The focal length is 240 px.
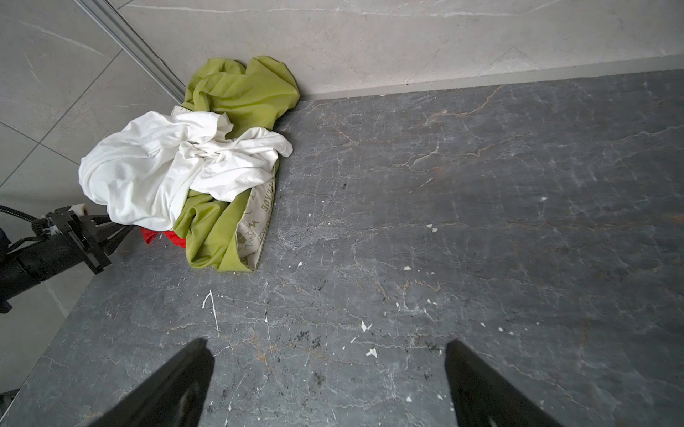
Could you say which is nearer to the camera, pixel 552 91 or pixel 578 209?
pixel 578 209

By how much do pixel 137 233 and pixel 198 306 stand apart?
28.0cm

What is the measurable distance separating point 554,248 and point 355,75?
1.241 feet

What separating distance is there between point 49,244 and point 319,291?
1.433ft

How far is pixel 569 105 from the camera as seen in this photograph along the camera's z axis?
27.3cm

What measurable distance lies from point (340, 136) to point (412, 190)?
0.158 m

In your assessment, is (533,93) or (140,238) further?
(140,238)

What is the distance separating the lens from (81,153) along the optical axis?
532 mm

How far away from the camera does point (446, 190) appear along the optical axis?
0.287 meters

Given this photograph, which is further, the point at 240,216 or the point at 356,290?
the point at 240,216

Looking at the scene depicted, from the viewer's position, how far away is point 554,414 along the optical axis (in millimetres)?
180

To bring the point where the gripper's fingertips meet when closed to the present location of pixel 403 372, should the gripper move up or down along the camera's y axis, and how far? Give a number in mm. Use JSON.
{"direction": "down", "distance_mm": 91}

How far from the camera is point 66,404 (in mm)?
382

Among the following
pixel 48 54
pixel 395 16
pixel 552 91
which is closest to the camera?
pixel 552 91

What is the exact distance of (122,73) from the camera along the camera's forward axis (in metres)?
0.571

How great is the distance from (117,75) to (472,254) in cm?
79.7

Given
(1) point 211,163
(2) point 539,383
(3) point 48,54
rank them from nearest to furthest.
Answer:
1. (2) point 539,383
2. (1) point 211,163
3. (3) point 48,54

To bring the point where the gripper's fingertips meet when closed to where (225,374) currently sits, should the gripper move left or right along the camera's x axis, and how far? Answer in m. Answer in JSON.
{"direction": "left", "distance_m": 0.125}

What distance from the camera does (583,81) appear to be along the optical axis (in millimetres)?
278

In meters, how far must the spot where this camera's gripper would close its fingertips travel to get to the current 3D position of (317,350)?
0.196

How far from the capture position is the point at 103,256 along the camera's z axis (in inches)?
16.57

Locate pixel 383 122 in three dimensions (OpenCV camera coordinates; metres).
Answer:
(0.087, -0.133, 0.374)

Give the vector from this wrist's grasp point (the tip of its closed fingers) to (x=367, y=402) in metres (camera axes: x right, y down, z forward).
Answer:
(0.039, 0.118, 0.134)

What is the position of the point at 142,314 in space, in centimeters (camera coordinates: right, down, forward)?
(-31.0, 15.9, 40.2)

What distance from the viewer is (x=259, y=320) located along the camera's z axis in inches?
12.27

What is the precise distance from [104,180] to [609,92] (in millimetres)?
664

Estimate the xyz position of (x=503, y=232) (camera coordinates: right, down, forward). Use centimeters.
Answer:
(18.0, 1.8, 24.5)
